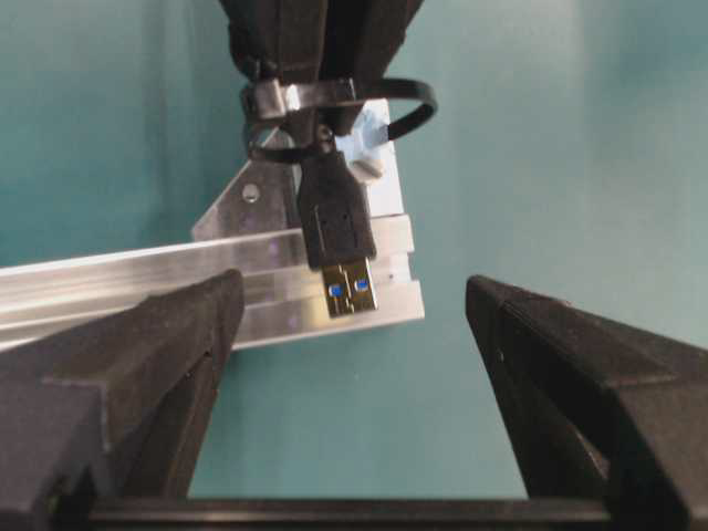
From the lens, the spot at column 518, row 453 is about 0.14 metres away.
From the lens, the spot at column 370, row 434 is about 0.22 metres away.
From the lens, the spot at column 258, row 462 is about 0.22 metres away.
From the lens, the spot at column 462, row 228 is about 0.23 metres away.
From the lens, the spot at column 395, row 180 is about 0.20 metres away.
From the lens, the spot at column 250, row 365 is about 0.22 metres away.
